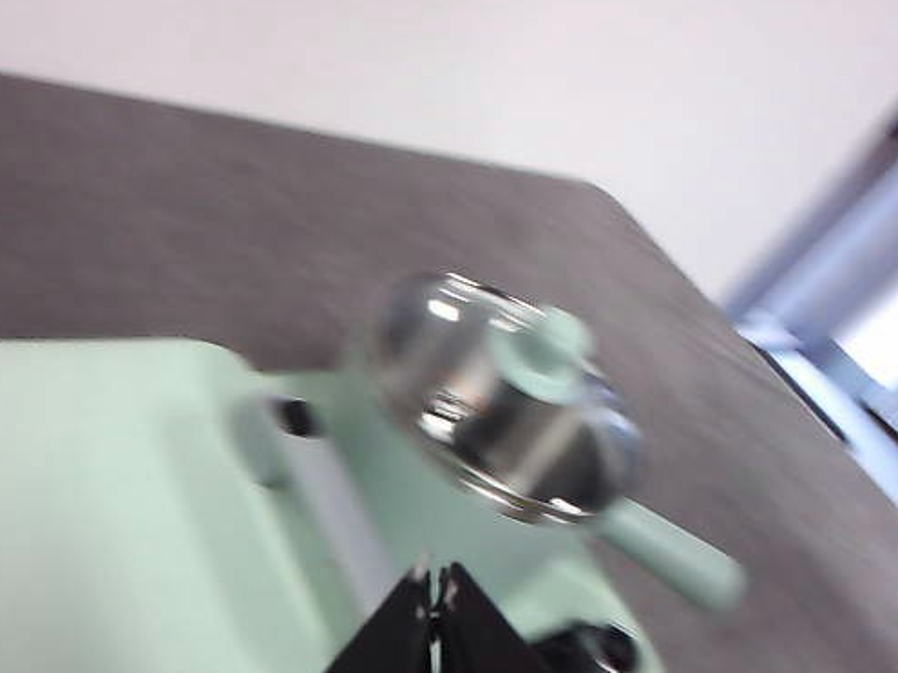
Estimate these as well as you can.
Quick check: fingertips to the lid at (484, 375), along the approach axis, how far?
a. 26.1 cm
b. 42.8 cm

a

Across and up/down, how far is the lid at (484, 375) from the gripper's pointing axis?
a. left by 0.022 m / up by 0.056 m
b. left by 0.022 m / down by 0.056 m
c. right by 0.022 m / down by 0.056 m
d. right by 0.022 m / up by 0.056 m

c

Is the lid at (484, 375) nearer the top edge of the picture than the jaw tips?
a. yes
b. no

a

